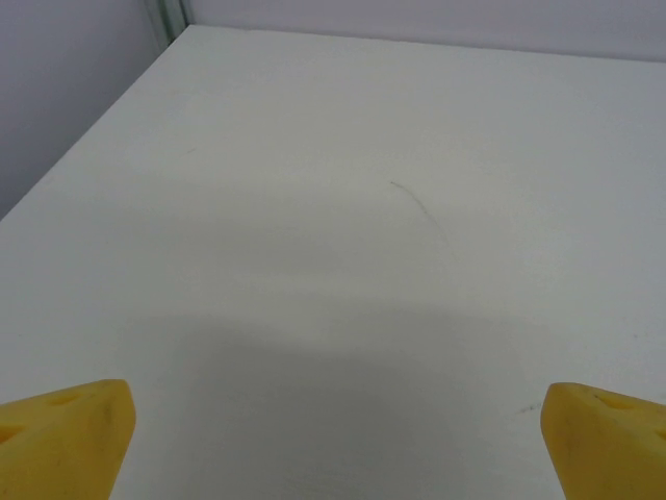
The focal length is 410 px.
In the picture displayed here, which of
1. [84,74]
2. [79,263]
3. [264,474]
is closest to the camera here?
[264,474]

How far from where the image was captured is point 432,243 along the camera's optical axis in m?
0.22

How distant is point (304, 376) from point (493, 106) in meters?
0.25

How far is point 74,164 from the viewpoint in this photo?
27.1 centimetres

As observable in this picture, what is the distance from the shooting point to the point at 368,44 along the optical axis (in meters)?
0.37

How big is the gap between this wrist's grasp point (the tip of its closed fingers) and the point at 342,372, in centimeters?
8.7

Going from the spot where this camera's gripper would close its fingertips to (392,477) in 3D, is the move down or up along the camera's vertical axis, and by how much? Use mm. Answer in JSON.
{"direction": "down", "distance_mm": 50}

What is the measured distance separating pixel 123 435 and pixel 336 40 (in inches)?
14.70

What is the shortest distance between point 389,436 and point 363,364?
0.03 metres

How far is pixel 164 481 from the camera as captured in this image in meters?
0.15

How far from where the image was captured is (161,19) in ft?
1.33

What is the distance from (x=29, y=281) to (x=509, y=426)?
24.0 cm

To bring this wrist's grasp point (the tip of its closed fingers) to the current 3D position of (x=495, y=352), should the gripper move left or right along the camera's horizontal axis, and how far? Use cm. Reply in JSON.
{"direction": "right", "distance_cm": 7.3}

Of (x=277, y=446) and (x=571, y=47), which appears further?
(x=571, y=47)

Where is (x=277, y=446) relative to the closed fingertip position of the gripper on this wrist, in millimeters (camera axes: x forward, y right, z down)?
(66, -22, 42)

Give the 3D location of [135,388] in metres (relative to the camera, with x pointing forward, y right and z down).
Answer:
(0.175, -0.084, 0.059)

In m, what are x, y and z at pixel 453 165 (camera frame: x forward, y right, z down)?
(0.263, 0.080, -0.055)

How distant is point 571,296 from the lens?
200 millimetres

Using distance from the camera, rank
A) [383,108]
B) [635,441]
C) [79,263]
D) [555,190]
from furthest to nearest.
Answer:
[383,108] → [555,190] → [79,263] → [635,441]

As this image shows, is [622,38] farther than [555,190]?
Yes

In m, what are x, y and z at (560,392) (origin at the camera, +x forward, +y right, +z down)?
(0.086, 0.049, 0.030)

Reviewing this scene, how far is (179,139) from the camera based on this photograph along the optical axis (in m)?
0.29

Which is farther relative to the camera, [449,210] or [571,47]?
[571,47]

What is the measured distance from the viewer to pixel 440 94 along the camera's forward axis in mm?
315

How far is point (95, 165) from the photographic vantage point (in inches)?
10.63

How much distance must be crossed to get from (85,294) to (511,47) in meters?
0.41

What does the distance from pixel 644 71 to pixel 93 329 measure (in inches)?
17.23
